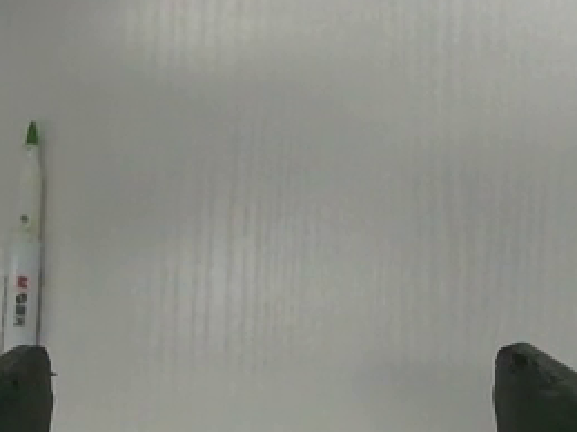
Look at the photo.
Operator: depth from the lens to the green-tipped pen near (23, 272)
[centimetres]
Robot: 26.0 cm.
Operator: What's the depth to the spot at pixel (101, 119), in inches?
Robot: 10.4 in.
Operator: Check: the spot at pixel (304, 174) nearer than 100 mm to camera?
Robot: No.
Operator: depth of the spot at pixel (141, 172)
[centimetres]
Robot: 25.8 cm.
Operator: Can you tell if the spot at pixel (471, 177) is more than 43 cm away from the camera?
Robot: No.
